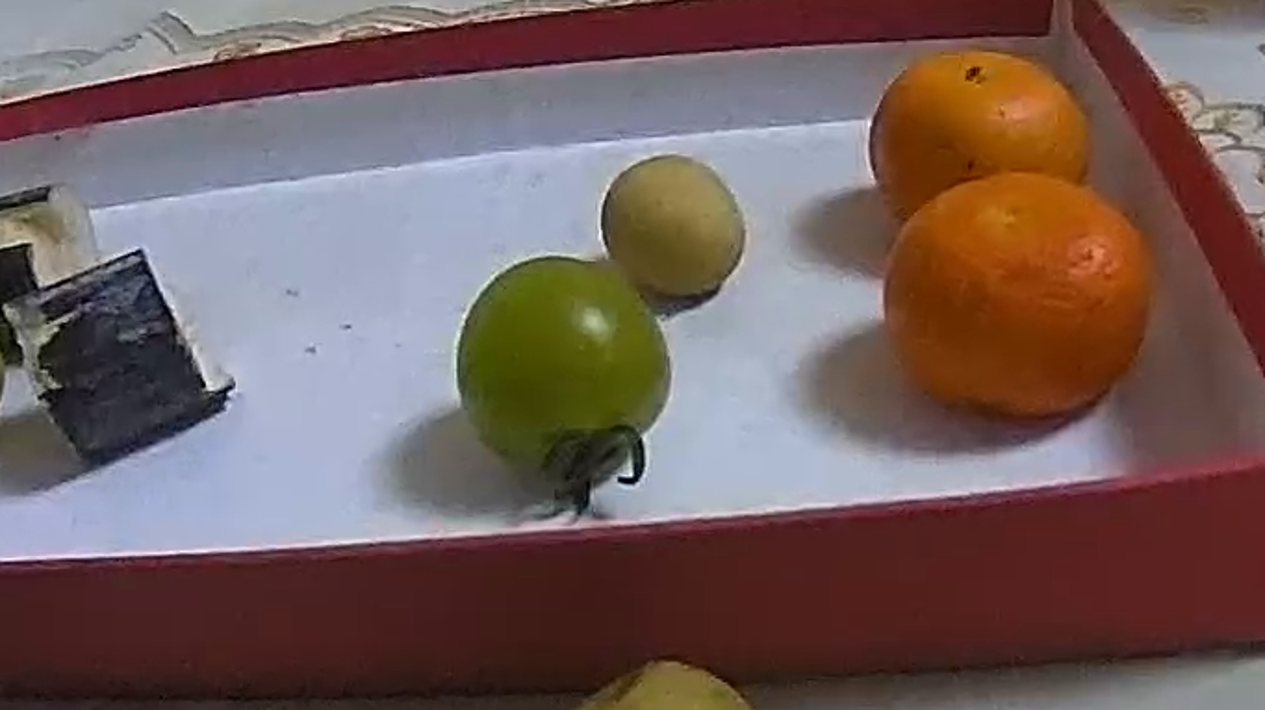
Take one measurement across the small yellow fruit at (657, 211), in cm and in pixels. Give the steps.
Real size ~ 2.8 cm
Edge pixels: (620, 174), (725, 279)
Size in the image = sqrt((725 - 620)**2 + (279 - 174)**2) = 148 px
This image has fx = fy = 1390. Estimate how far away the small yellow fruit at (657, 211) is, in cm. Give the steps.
Depth = focal length * real size / size in the image = 1390 * 2.8 / 148 = 26.3 cm
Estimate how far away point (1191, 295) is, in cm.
22.9
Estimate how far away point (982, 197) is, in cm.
22.0
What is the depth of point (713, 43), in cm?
32.0
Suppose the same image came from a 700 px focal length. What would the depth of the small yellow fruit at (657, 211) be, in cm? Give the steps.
Depth = focal length * real size / size in the image = 700 * 2.8 / 148 = 13.2 cm
